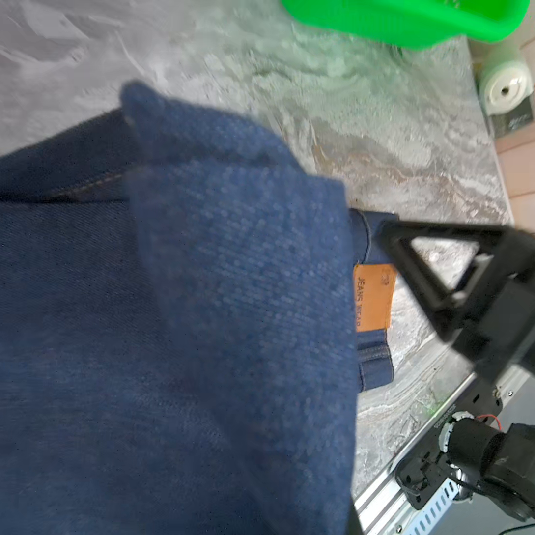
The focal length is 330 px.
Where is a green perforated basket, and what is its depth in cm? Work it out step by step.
Pixel: (406, 23)
Edges: (310, 24), (519, 24)
Apparent size = 519 − 310 = 209 px
True size ≈ 20.5 cm
Depth = focal length × true size / apparent size = 330 × 20.5 / 209 = 32.4 cm
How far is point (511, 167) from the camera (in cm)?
52.5
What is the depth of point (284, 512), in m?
0.069
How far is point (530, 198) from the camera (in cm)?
52.7
